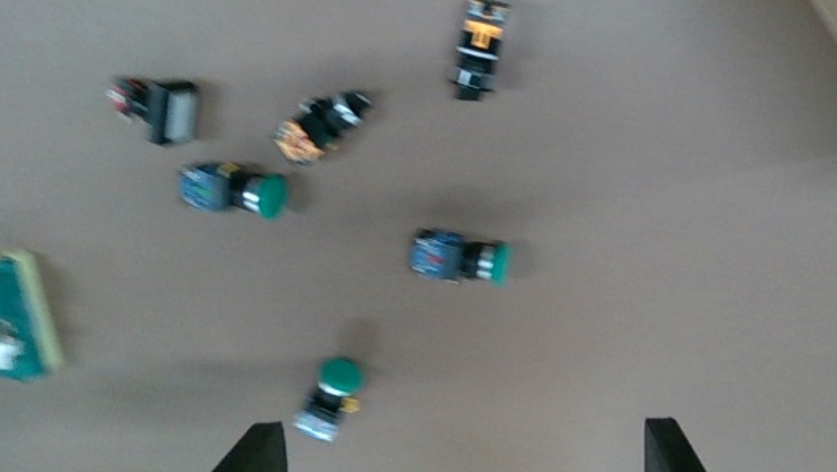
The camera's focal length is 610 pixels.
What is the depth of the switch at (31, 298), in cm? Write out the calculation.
True size ≈ 12.0 cm
Edge pixels: (31, 253), (31, 379)
Apparent size = 379 - 253 = 126 px
Depth = focal length × true size / apparent size = 610 × 12.0 / 126 = 58.1 cm
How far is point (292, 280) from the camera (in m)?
0.554
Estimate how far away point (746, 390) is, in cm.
56.7
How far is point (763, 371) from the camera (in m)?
0.559
